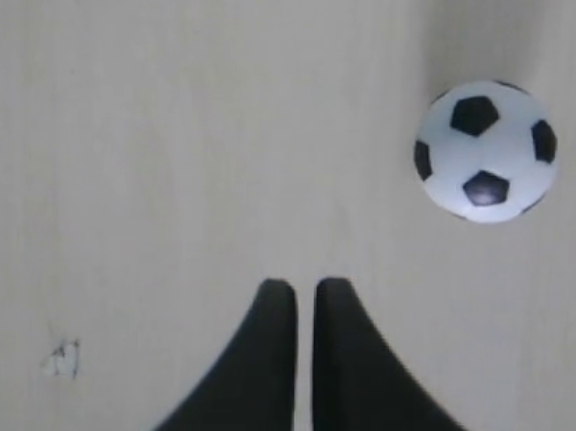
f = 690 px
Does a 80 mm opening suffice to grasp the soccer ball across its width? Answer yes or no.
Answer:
Yes
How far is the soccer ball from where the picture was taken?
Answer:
159 mm
